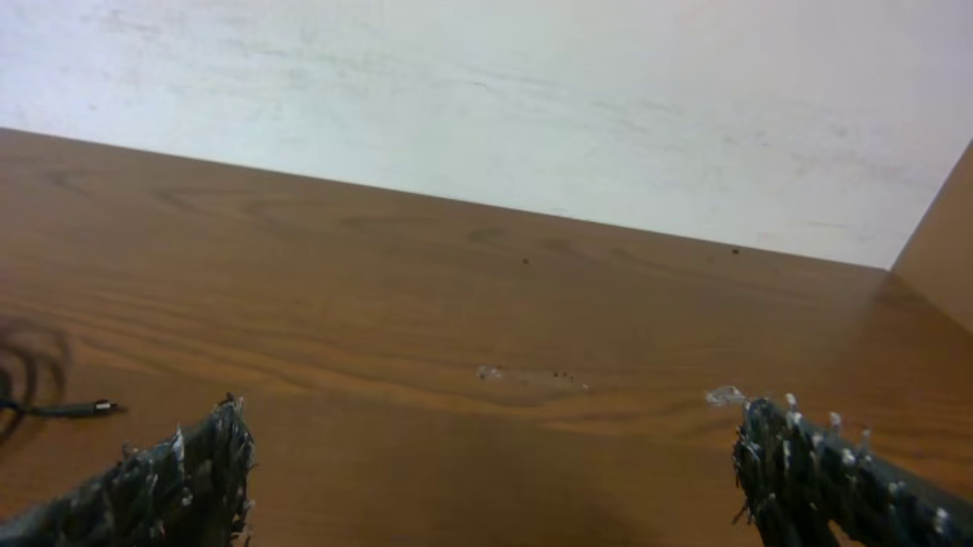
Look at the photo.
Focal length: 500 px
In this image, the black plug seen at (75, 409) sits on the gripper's left.
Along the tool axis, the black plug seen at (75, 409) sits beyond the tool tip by 14cm.
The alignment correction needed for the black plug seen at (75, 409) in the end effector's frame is 23cm to the left and 11cm down.
